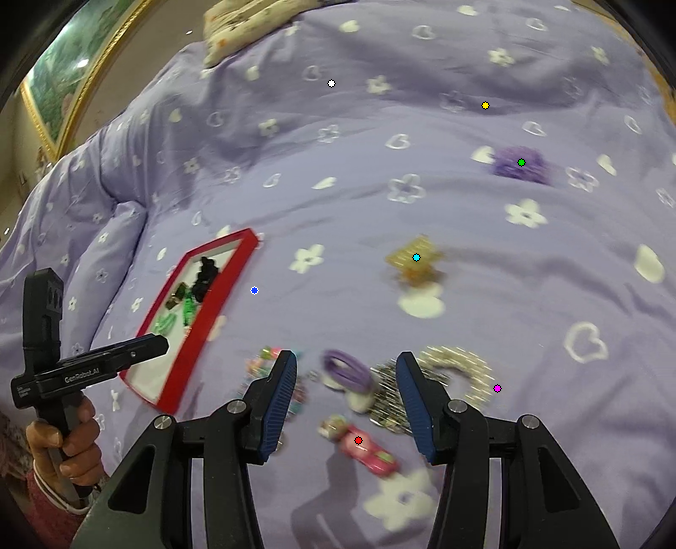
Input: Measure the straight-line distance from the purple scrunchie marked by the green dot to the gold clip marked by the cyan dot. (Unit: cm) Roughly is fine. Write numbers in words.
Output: Nineteen centimetres.
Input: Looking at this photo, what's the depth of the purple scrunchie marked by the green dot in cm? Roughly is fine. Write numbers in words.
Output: Twenty-two centimetres.
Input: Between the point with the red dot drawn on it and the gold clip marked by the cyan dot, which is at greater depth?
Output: The gold clip marked by the cyan dot.
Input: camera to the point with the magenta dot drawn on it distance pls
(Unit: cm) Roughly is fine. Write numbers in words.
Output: Fourteen centimetres.
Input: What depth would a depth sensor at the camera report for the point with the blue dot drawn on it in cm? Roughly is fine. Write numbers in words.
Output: Thirty-one centimetres.
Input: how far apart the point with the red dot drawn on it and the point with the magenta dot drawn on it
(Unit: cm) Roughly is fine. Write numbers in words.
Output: Ten centimetres.
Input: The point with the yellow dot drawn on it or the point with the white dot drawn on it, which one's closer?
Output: The point with the yellow dot drawn on it.
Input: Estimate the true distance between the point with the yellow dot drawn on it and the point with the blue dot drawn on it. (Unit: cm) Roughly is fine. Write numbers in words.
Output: Forty-eight centimetres.
